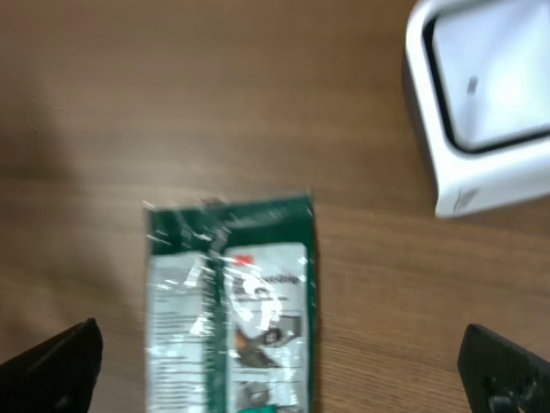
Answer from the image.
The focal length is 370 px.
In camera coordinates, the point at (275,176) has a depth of 12.0 in.
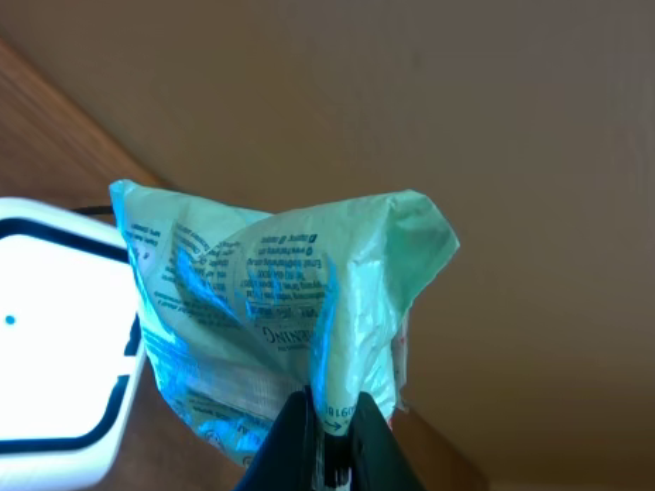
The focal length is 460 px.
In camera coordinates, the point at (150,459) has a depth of 11.2 in.
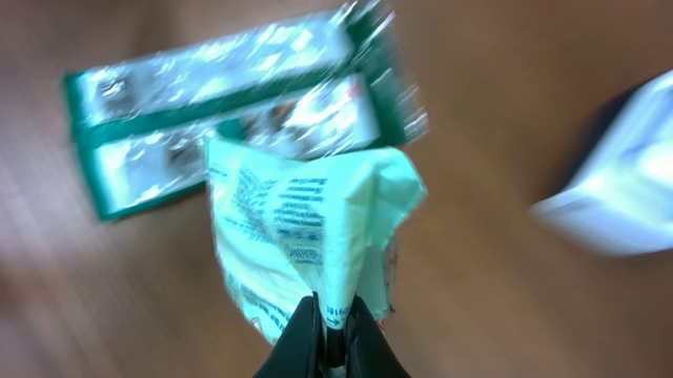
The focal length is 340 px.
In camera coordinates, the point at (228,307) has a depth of 11.5 in.
